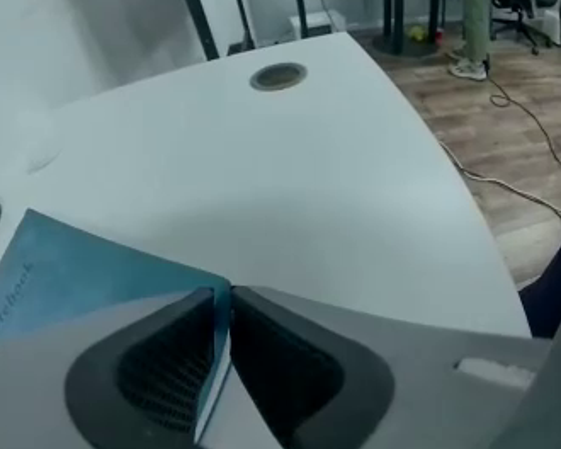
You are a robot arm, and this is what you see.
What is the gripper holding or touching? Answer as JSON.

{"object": "notebook", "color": "blue", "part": "corner or edge"}

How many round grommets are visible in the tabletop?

There is one round grommet in the tabletop.

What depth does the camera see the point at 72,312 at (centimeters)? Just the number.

13.1

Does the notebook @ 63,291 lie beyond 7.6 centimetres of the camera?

yep

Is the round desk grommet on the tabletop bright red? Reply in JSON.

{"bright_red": false, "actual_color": "grey"}

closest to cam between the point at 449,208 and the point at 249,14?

point at 449,208

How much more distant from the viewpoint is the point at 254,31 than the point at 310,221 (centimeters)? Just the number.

197.0

